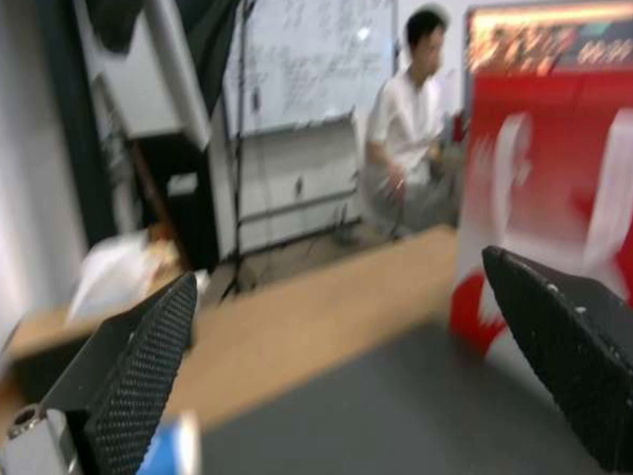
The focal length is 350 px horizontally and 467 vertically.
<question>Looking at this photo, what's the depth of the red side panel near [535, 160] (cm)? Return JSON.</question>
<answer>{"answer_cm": 37.1}</answer>
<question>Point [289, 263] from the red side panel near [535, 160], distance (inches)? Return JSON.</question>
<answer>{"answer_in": 93.9}</answer>
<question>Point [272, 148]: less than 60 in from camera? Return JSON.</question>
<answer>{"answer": false}</answer>
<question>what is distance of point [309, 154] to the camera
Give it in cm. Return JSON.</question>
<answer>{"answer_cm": 288.8}</answer>
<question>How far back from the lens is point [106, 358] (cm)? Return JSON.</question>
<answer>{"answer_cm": 7.7}</answer>
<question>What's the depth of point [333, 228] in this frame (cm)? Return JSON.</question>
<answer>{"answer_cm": 315.6}</answer>
